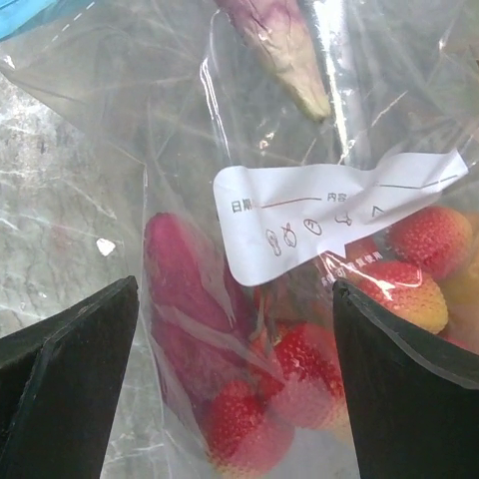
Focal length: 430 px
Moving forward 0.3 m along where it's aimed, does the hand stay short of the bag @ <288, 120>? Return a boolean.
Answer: False
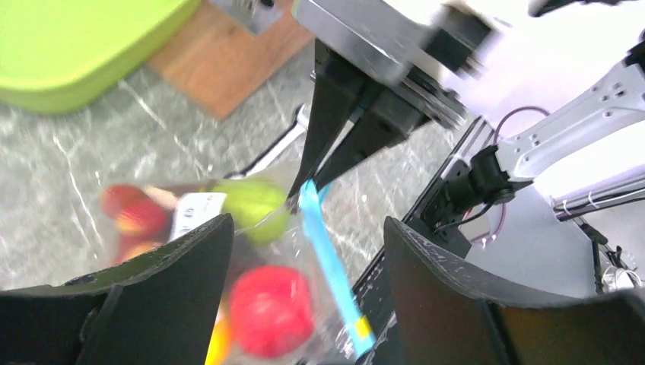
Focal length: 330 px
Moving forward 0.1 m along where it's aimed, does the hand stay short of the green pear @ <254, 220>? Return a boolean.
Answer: False
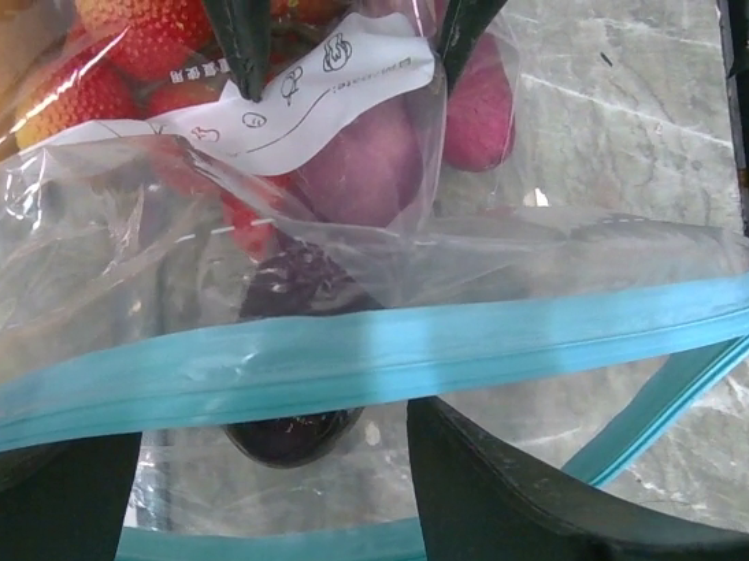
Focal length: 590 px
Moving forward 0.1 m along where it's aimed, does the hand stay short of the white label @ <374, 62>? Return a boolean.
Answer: False
